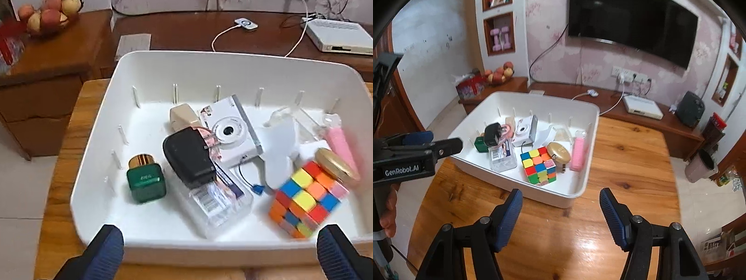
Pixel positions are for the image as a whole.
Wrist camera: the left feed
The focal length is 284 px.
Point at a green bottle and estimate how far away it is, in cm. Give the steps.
Pixel: (146, 180)
Endpoints: (138, 154), (152, 201)
Apparent size = sqrt((152 - 138)**2 + (201 - 154)**2) = 49 px
Physical size ~ 5.1 cm
Distance = focal length * physical size / apparent size = 284 * 5.1 / 49 = 29.6 cm
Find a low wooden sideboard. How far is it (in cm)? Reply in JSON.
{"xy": [55, 60], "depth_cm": 74.5}
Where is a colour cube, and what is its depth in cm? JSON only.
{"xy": [304, 199], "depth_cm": 25.2}
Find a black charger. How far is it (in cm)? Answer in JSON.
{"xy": [187, 156], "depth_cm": 25.2}
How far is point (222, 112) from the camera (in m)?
0.348
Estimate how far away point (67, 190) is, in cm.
30.2
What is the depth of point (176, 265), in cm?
26.0
